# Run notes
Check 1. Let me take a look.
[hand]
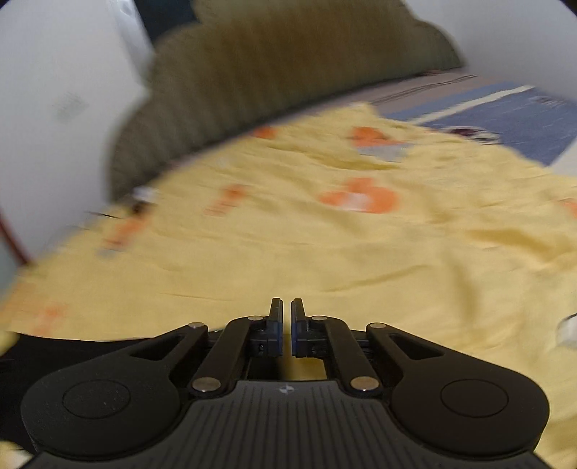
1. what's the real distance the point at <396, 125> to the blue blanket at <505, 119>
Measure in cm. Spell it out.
thirty-three centimetres
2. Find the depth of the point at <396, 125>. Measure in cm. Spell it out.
forty-eight centimetres
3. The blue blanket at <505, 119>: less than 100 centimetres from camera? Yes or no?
yes
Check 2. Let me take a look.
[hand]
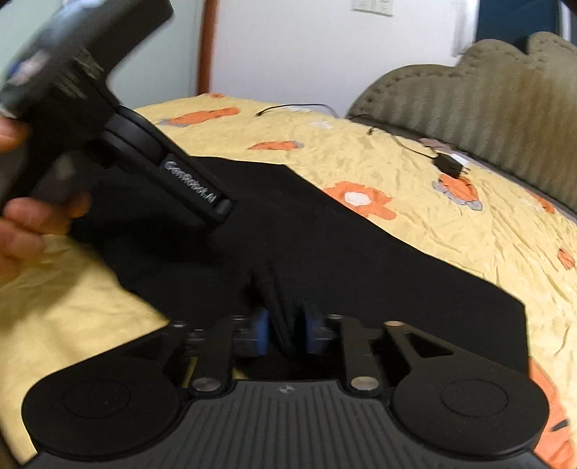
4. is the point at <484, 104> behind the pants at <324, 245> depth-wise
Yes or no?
yes
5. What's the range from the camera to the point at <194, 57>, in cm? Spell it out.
one hundred four centimetres
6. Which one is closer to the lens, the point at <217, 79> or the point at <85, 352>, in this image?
the point at <85, 352>
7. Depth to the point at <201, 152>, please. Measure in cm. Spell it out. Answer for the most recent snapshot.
forty-four centimetres
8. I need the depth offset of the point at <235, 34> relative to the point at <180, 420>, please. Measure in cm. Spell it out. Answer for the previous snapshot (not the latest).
eighty centimetres
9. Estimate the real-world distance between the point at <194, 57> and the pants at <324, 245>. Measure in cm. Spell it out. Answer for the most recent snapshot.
one hundred thirty-six centimetres
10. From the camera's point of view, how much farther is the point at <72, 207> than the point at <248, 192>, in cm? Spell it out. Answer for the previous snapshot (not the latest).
sixty-one centimetres
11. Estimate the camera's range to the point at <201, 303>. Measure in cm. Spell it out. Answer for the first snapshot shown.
twenty-five centimetres
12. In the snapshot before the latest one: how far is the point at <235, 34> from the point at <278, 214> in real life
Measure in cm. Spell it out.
one hundred one centimetres
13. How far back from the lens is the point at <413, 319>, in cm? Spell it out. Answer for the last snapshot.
seventeen centimetres
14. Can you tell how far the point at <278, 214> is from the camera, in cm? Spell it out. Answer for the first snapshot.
thirty-three centimetres
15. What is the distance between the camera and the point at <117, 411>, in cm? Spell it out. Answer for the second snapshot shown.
four centimetres
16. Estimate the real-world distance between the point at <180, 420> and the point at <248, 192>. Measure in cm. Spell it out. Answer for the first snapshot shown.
thirty-nine centimetres
